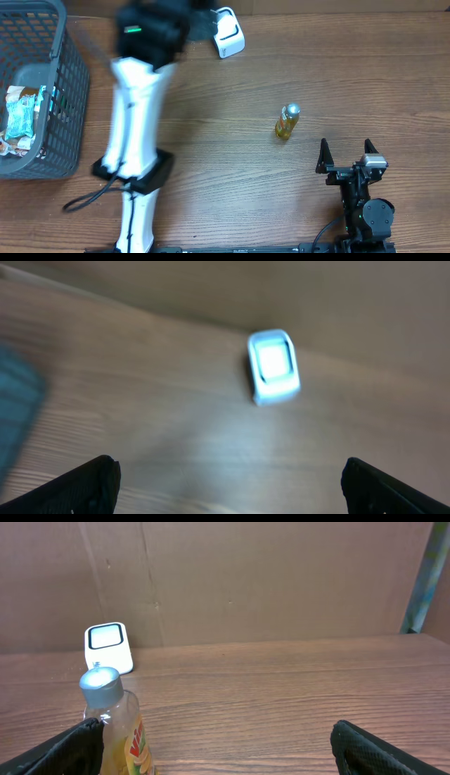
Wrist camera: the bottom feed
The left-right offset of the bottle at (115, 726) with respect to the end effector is 8.9 cm left.
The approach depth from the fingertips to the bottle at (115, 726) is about 7.1 cm.
